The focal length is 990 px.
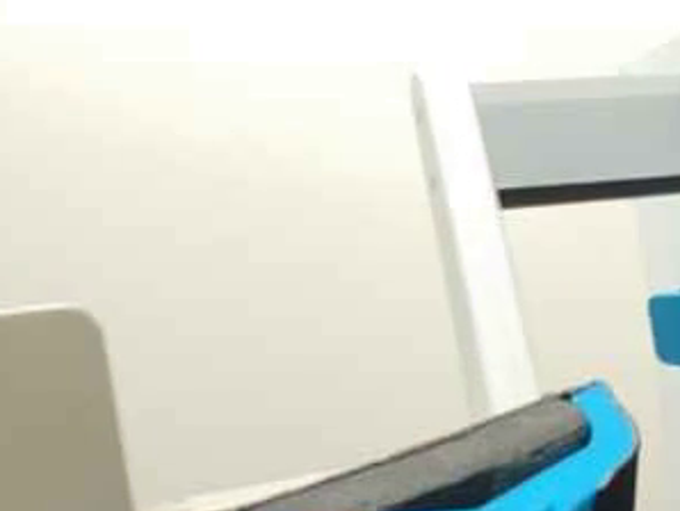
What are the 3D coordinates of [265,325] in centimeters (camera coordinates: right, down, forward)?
(-6.1, 5.9, 85.9)

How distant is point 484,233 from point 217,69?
1.872 ft

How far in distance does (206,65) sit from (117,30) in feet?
0.25

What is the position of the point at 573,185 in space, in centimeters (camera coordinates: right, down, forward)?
(9.1, -2.8, 38.4)

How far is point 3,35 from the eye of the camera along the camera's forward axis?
878 mm

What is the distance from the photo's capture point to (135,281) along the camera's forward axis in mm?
855

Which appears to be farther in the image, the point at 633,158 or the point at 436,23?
the point at 436,23

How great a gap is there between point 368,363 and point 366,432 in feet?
0.19

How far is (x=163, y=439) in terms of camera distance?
0.84m

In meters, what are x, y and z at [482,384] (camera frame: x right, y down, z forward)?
(0.050, 0.046, 0.346)

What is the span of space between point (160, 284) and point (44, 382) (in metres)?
0.56

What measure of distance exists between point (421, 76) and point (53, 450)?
0.19 m

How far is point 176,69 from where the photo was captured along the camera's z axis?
2.917 ft

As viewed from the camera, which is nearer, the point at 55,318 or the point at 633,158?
the point at 55,318

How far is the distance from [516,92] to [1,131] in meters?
0.58

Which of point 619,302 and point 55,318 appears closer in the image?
point 55,318

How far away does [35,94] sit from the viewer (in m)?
0.87

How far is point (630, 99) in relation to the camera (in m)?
0.40

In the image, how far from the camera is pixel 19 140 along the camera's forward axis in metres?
0.86

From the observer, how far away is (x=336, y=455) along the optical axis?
33.32 inches

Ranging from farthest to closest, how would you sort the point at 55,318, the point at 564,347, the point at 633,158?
the point at 564,347
the point at 633,158
the point at 55,318

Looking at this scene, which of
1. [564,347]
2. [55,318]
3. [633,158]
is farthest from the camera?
[564,347]

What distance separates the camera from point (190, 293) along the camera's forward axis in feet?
2.82
